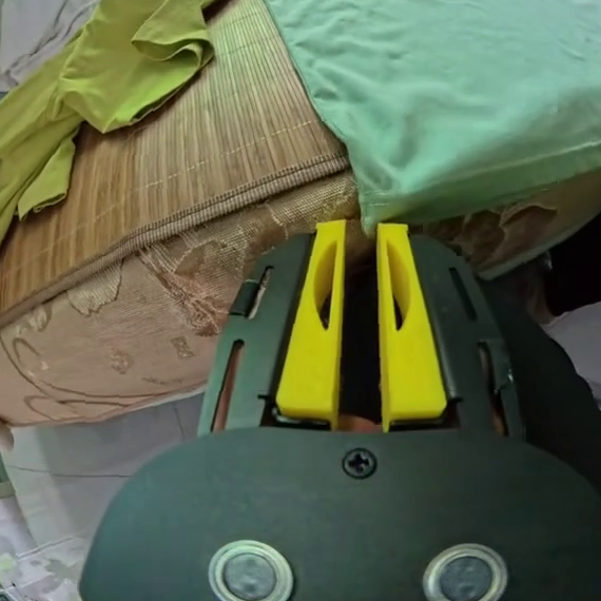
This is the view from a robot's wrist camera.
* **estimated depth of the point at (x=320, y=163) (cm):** 21.2
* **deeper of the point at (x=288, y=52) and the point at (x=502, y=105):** point at (x=288, y=52)
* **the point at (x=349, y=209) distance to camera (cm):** 21.3
